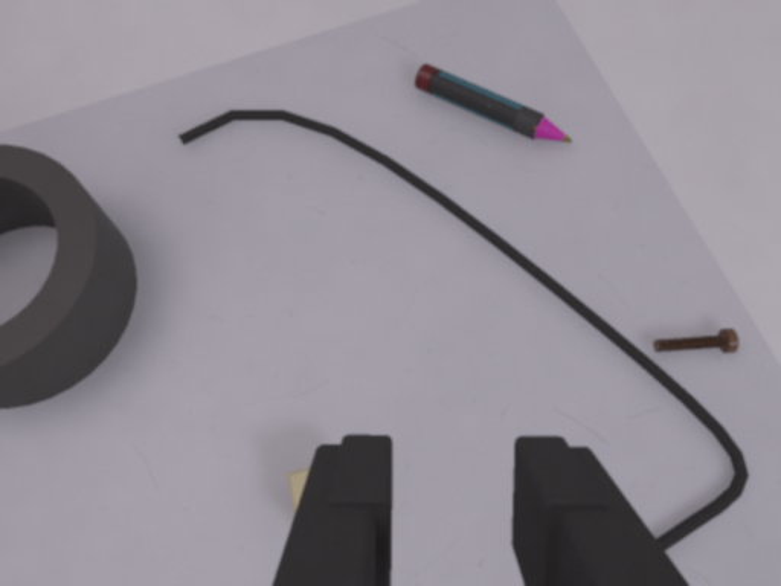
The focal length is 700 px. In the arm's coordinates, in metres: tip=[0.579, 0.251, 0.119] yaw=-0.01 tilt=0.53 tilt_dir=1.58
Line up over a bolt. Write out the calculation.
Bolt: pixel (720, 341)
Going straight down, the gripper lands at: (425, 537)
Offset right in the picture ≈ 0.132 m
Offset up in the picture ≈ 0.084 m
Picture right, in the arm's axes = (cos(yaw), sin(yaw)) = (cos(-0.01), sin(-0.01)) = (1.000, -0.010)
Picture up, in the arm's axes = (-sin(yaw), cos(yaw)) = (0.010, 1.000)
Move = offset right × picture right + offset up × picture up = 0.132 × (1.000, -0.010) + 0.084 × (0.010, 1.000) = (0.133, 0.083) m
Target = tip + move = (0.579, 0.251) + (0.133, 0.083) = (0.712, 0.334) m
Distance to move = √(0.133² + 0.083²) = 0.157 m
Already lined up (within 0.02 m)? 0.157 ≥ 0.02, so no
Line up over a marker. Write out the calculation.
Marker: pixel (487, 104)
Going straight down, the gripper lands at: (425, 537)
Offset right in the picture ≈ 0.032 m
Offset up in the picture ≈ 0.209 m
Picture right, in the arm's axes = (cos(yaw), sin(yaw)) = (cos(-0.01), sin(-0.01)) = (1.000, -0.010)
Picture up, in the arm's axes = (-sin(yaw), cos(yaw)) = (0.010, 1.000)
Move = offset right × picture right + offset up × picture up = 0.032 × (1.000, -0.010) + 0.209 × (0.010, 1.000) = (0.034, 0.209) m
Target = tip + move = (0.579, 0.251) + (0.034, 0.209) = (0.613, 0.460) m
Distance to move = √(0.034² + 0.209²) = 0.212 m
Already lined up (within 0.02 m)? 0.212 ≥ 0.02, so no
